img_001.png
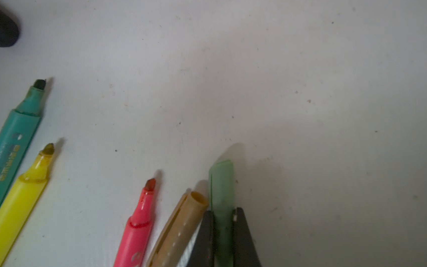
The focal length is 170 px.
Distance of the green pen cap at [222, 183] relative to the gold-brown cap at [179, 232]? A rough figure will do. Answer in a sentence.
The real-world distance between the gold-brown cap at [179, 232] and the green pen cap at [222, 183] is approximately 39 millimeters.
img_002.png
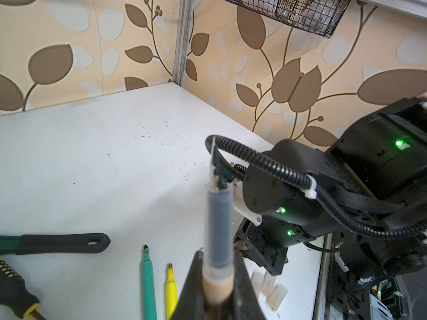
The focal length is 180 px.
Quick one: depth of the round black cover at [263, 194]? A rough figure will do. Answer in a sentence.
The depth at the round black cover at [263, 194] is 158 millimeters.
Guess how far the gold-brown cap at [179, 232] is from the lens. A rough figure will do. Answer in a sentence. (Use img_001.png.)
From the lens, the gold-brown cap at [179, 232] is about 102 millimeters away.
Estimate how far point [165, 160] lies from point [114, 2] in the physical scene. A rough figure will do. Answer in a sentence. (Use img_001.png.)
The Euclidean distance from point [114, 2] to point [165, 160] measures 123 millimeters.
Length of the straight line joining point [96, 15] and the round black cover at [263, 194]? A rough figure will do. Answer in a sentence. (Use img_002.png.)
The 3D distance between point [96, 15] and the round black cover at [263, 194] comes to 601 millimeters.
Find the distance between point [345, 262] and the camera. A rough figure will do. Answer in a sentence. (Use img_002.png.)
The depth of point [345, 262] is 328 millimeters.
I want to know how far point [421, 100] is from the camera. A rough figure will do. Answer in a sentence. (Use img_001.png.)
Point [421, 100] is at a depth of 85 millimeters.
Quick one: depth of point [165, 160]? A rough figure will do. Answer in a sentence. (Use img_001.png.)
The depth at point [165, 160] is 114 millimeters.
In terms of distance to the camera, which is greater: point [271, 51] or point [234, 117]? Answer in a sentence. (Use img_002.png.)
Between point [271, 51] and point [234, 117], the more distant from the lens is point [234, 117].
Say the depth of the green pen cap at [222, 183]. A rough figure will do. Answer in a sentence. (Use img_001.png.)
The depth of the green pen cap at [222, 183] is 91 millimeters.
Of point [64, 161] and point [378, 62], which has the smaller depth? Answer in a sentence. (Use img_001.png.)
Of point [64, 161] and point [378, 62], the camera is closer to point [378, 62].
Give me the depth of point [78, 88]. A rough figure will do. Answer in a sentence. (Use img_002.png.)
From the lens, point [78, 88] is about 521 millimeters away.
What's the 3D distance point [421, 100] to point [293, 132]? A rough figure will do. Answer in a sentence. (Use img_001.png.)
Point [421, 100] and point [293, 132] sit about 70 millimeters from each other.
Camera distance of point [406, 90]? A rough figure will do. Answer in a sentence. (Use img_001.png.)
Judging by eye, point [406, 90] is 87 millimeters from the camera.
